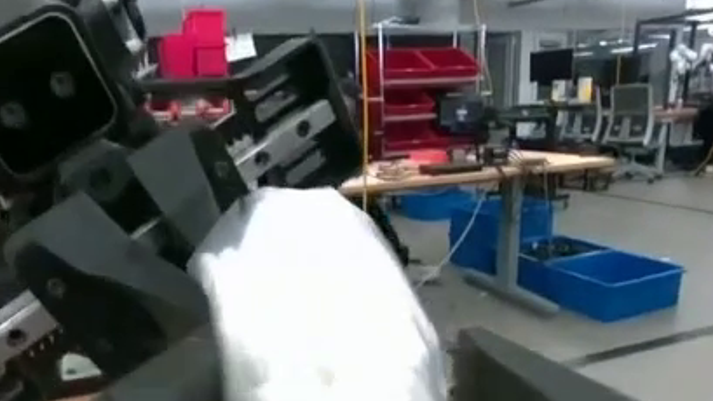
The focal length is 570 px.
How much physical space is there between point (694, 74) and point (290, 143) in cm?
664.9

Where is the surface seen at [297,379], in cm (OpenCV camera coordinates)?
(-0.9, 2.8, 8.6)

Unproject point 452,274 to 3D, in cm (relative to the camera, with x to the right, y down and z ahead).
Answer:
(59.1, 47.2, 364.0)

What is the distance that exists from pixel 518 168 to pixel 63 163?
2743mm

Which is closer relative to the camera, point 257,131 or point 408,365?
point 408,365

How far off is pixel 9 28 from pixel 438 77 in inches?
195.37

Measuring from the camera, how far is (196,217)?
16.3cm

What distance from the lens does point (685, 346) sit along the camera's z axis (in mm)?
2607

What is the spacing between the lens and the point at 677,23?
589.2 centimetres

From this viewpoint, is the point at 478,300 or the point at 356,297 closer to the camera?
the point at 356,297

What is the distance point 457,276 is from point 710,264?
1527mm

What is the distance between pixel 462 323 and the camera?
9.496ft

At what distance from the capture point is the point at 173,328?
0.135 m

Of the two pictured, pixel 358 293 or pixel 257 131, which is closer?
pixel 358 293

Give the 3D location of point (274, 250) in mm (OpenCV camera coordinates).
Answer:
(-16, 9, 106)

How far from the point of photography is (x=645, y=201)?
18.000 ft

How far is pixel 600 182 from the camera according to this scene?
5606 mm

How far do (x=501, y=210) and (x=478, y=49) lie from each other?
2712 millimetres

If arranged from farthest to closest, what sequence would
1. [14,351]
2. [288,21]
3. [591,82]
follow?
[591,82]
[288,21]
[14,351]

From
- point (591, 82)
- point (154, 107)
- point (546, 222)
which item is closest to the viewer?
point (154, 107)

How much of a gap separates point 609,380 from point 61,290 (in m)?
2.503

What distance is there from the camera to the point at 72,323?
15.8cm

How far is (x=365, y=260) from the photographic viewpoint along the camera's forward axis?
0.104 meters
